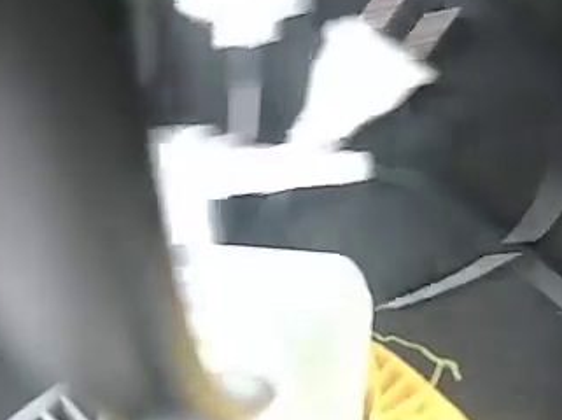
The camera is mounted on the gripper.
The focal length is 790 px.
[request] How far is pixel (510, 79) from me, looking through this camera (cm)?
[reply] 20.4cm
[request] I want to know how far pixel (302, 170) is from the camera. Measure in cm.
[reply] 21.3cm
[request] Distance, pixel (485, 291) to pixel (302, 170) (cm)?
[reply] 5.6cm
[request] Pixel (487, 410) is how far from the camera (cm)?
[reply] 20.7cm
[request] Give me the range from the camera to pixel (452, 88). Measure in cm.
[reply] 20.7cm
